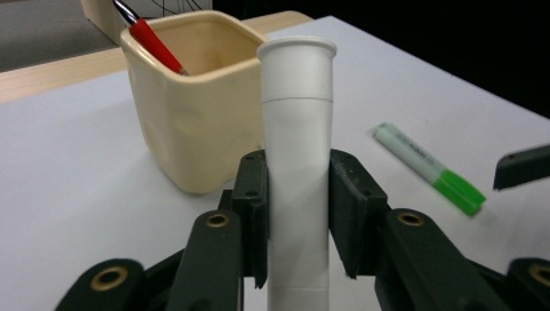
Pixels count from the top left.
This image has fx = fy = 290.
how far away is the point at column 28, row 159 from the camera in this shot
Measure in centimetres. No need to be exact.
24

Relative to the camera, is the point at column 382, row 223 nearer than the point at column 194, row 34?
Yes.

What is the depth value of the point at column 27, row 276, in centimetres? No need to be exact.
18

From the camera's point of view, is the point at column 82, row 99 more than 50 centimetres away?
No.

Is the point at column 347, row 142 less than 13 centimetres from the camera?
No.

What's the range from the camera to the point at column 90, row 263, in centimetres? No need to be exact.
19

